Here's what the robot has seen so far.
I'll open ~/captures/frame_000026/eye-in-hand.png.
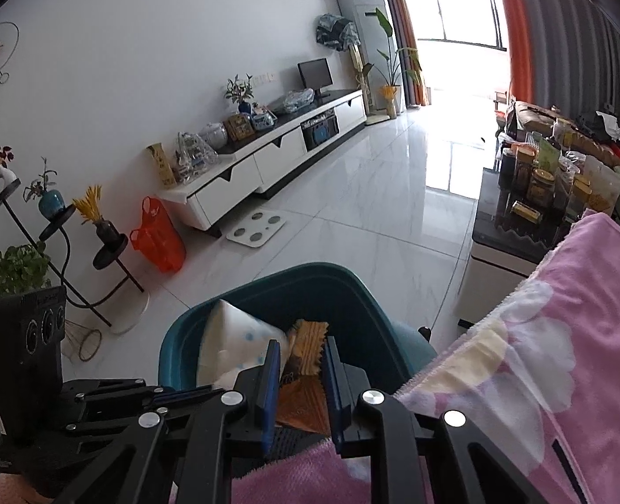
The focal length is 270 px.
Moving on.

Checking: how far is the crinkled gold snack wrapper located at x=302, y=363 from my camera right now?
The range from the camera to the crinkled gold snack wrapper located at x=302, y=363 is 10.6 cm.

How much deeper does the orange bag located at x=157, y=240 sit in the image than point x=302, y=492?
Taking point x=302, y=492 as the reference, the orange bag located at x=157, y=240 is farther away by 122.2 cm.

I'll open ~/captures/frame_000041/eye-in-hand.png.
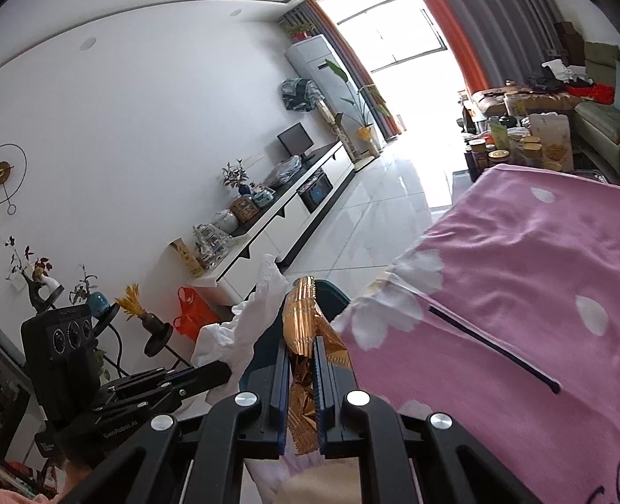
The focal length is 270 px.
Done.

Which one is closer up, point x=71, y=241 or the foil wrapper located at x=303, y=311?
Of the foil wrapper located at x=303, y=311 and point x=71, y=241, the one nearer the lens is the foil wrapper located at x=303, y=311.

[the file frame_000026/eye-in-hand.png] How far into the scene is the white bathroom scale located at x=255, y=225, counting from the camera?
The white bathroom scale located at x=255, y=225 appears at a camera distance of 155.4 cm.

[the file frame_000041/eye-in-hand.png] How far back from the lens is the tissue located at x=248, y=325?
From the look of it, the tissue located at x=248, y=325 is 17.9 cm from the camera.

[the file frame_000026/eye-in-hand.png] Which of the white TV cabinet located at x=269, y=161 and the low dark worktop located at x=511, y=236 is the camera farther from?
Of the white TV cabinet located at x=269, y=161 and the low dark worktop located at x=511, y=236, the one sitting further away is the white TV cabinet.

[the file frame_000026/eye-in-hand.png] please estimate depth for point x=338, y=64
The z-distance from the camera to point x=338, y=64 is 242.0 cm.

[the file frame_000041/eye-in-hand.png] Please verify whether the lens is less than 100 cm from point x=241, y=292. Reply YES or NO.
NO

